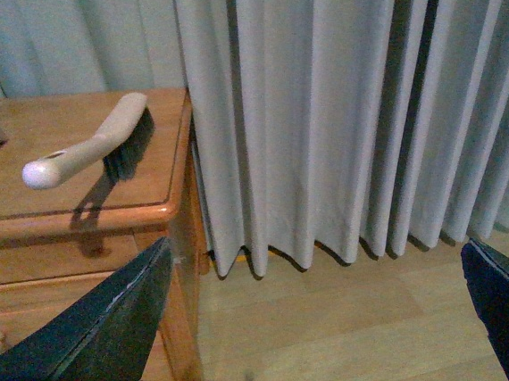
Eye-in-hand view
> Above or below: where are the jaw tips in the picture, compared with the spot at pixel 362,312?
above
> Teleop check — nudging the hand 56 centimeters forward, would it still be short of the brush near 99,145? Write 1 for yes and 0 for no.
0
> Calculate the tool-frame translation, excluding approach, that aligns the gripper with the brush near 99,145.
21.0 centimeters left, 9.8 centimeters down
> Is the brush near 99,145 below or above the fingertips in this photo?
above
